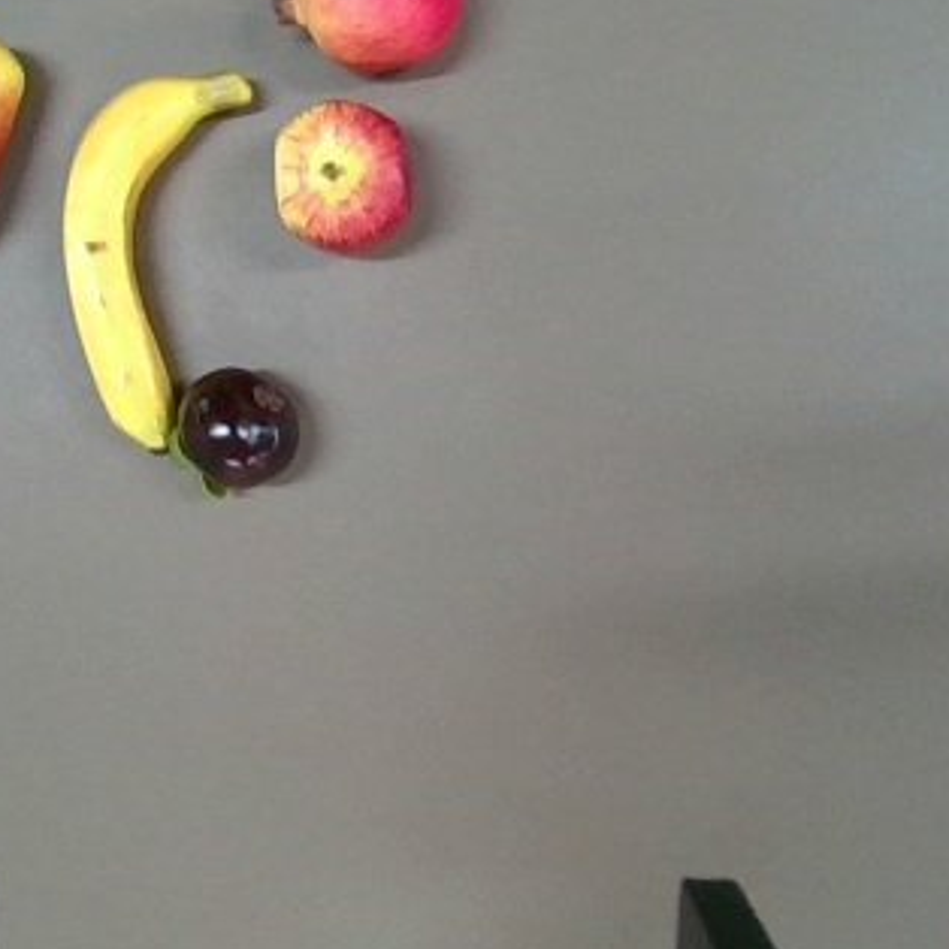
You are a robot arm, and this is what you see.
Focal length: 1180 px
Tracing a straight line with your finger from the apple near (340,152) toward the banana, do you move left or right? Left.
A cursor meant for the apple was placed on the banana by mistake. Which direction, as seen in this photo, corrects it: right or left? Right.
